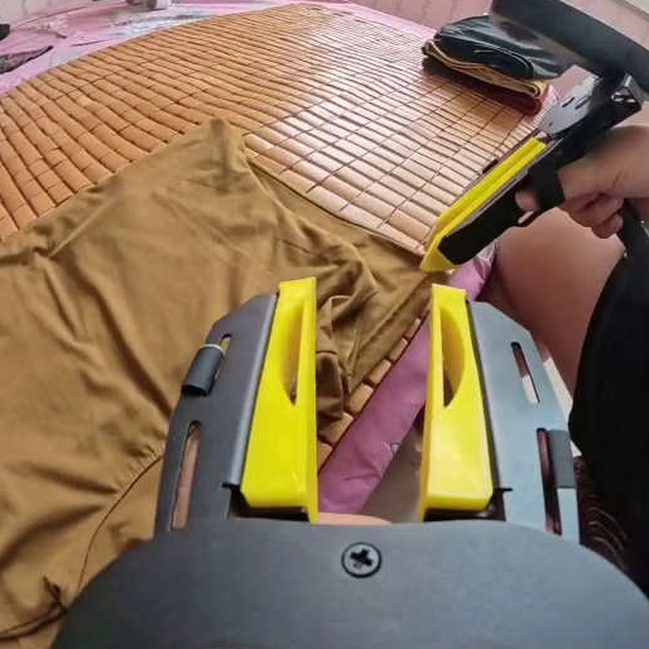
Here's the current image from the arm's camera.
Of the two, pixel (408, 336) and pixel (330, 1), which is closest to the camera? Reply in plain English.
Pixel (408, 336), it seems.
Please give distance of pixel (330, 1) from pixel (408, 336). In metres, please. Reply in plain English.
Looks like 1.151 m.
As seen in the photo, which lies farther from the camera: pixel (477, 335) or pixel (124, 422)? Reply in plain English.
Farther: pixel (124, 422)
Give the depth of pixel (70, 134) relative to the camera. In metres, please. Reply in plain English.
Approximately 0.340 m.
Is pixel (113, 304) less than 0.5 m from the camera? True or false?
True.
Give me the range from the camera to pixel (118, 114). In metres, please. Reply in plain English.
I'd say 0.370 m.
